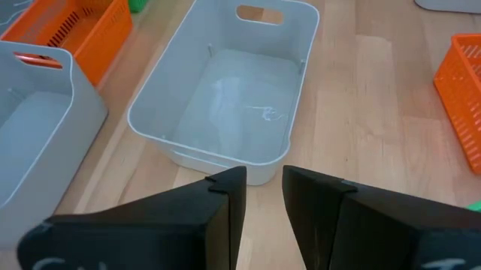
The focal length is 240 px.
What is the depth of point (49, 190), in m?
0.230
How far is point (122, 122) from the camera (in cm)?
30.2
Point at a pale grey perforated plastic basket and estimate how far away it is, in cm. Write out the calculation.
Position in the image: (214, 106)
Opposite edges: (155, 65), (298, 98)
Size in the image = √((298 - 155)² + (98 - 65)²) = 147 px
True size ≈ 17.0 cm
Depth = focal length · true size / size in the image = 240 · 17.0 / 147 = 27.8 cm
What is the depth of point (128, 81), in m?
0.335
